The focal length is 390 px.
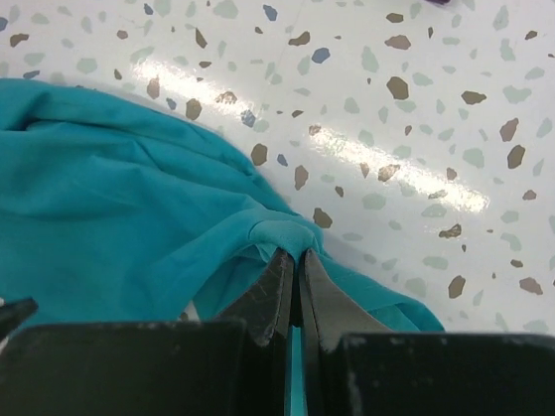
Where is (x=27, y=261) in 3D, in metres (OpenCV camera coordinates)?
(-0.223, 0.048, 0.358)

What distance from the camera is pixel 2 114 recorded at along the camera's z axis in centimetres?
32.7

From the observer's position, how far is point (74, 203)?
1.112ft

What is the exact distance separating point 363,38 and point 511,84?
0.128 m

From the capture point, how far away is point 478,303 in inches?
12.61

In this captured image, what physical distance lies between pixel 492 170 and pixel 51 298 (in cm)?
40.1

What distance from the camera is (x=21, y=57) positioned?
36.6 centimetres

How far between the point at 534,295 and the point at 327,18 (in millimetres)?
292

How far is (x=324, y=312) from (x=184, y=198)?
0.819 ft

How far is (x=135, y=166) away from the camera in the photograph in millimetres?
326

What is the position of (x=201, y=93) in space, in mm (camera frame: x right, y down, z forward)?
(-66, -100, 345)

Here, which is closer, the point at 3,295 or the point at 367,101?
the point at 367,101

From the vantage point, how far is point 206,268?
30.1 cm

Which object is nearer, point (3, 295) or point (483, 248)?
point (483, 248)

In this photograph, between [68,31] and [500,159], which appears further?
[68,31]

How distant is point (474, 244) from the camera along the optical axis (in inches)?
12.55

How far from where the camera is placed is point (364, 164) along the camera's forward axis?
0.328m

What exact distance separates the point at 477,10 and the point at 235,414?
0.368m

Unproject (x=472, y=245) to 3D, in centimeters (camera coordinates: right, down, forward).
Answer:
(16.4, 3.2, 31.9)

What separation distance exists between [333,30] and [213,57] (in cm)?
10.5

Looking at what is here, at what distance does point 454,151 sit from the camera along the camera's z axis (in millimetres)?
317
